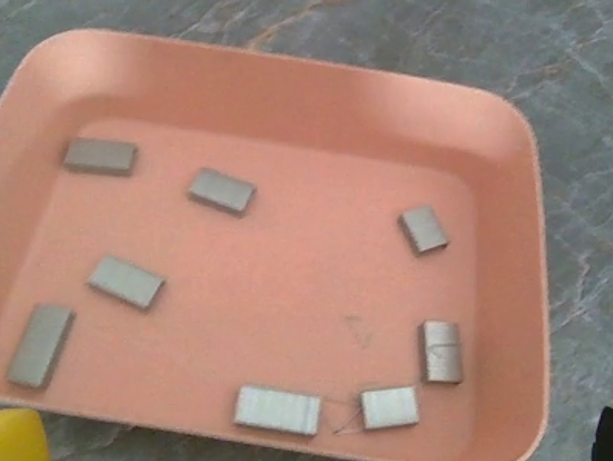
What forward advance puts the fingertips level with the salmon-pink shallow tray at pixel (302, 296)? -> 4.5 inches
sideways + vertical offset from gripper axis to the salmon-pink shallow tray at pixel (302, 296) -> 0.2 inches to the left / 2.0 inches down
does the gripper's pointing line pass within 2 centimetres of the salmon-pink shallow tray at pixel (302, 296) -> no
